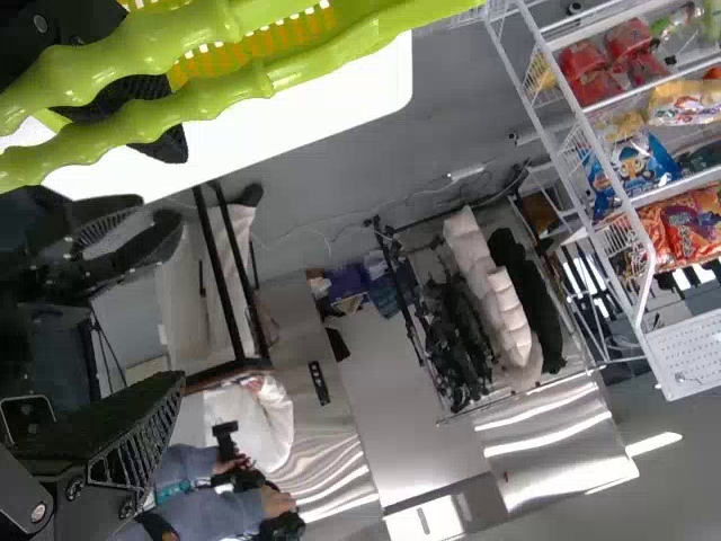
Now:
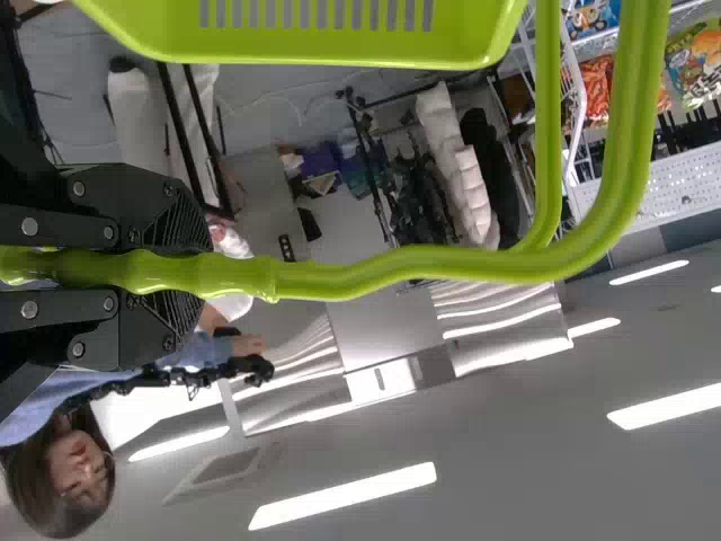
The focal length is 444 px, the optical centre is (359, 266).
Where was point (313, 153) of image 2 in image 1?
[340, 276]
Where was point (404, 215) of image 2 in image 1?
[440, 340]
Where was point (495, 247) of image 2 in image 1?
[539, 369]
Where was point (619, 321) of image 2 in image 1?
[680, 436]
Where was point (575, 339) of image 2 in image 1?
[636, 460]
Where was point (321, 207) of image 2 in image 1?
[348, 325]
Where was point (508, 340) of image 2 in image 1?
[564, 470]
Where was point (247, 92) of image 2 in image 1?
[279, 228]
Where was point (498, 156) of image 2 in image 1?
[531, 274]
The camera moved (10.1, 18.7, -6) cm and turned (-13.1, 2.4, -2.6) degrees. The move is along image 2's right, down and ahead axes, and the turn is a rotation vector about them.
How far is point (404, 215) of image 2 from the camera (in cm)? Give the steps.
Same point in image 1: (440, 340)
Lens distortion: small
With the camera's turn undone = (440, 340) rotated by (13.1, -2.4, 2.6) degrees = (419, 241)
Parallax in y = 241 - 215 = 26 px
Pixels from centre = 241 - 266 = -25 px
Depth = (focal length × move down - pixels from centre × move ahead) / parallax = (444 × 18.7 - (-25) × (-6)) / 26 = (8302.8 - 150) / 26 = 8152.8 / 26 = 313.6 cm
